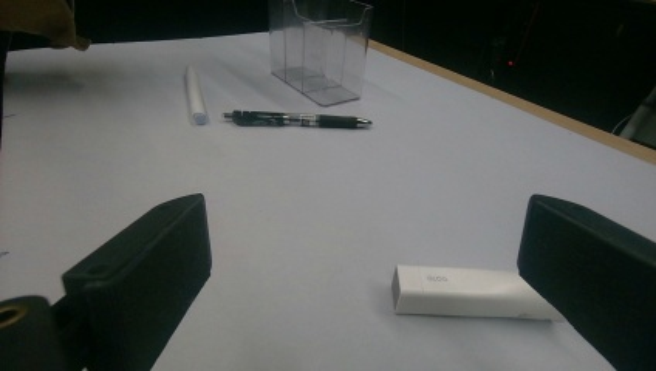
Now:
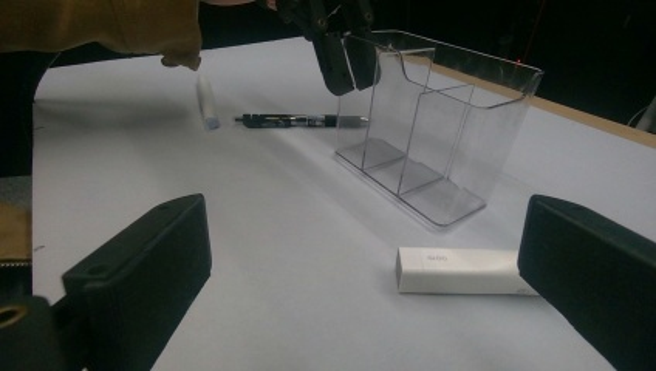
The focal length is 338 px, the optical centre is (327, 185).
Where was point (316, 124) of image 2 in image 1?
[310, 124]
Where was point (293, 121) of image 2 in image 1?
[285, 120]
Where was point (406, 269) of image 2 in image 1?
[404, 290]
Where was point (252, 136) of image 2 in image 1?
[243, 135]
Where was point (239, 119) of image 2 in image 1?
[228, 116]
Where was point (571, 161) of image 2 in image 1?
[569, 173]
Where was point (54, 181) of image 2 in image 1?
[26, 177]
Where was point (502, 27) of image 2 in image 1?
[495, 28]
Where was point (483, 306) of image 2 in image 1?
[483, 330]
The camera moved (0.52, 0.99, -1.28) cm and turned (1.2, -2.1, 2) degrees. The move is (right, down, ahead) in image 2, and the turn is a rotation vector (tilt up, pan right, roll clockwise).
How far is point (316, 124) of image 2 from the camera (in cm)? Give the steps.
Match in image 1: (310, 124)
Lens distortion: small
Corrected for the turn = (310, 124) rotated by (-1.2, 2.1, -2) degrees = (320, 132)
Shift in y = 132 - 124 = 8 px, too small to triangulate
Depth by eye ≈ 35.3 cm
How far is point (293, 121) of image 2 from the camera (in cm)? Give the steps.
Match in image 1: (285, 120)
Lens distortion: small
Corrected for the turn = (285, 120) rotated by (-1.2, 2.1, -2) degrees = (296, 129)
Shift in y = 129 - 121 = 8 px, too small to triangulate
Depth by eye ≈ 35.0 cm
